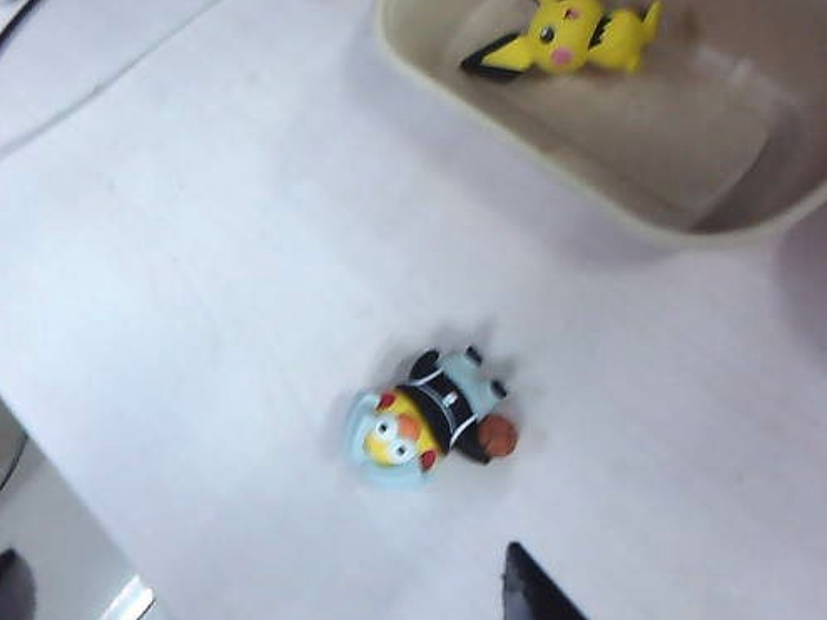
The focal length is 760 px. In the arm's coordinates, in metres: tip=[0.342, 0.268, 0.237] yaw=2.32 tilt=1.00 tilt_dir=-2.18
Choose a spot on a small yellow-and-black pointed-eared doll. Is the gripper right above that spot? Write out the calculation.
Small yellow-and-black pointed-eared doll: at (568, 19)
Going straight down, the gripper lands at: (501, 590)
Error right in the picture ≈ 0.046 m
Error up in the picture ≈ 0.214 m
Picture right, in the arm's axes = (cos(yaw), sin(yaw)) = (cos(2.32), sin(2.32)) = (-0.681, 0.732)
Picture up, in the arm's axes = (-sin(yaw), cos(yaw)) = (-0.732, -0.681)
Move = error right × picture right + error up × picture up = 0.046 × (-0.681, 0.732) + 0.214 × (-0.732, -0.681) = (-0.188, -0.112) m
Target = tip + move = (0.342, 0.268) + (-0.188, -0.112) = (0.154, 0.156) m
Distance to move = √((-0.188)² + (-0.112)²) = 0.219 m
Lined up (within 0.02 m)? 0.219 ≥ 0.02, so no
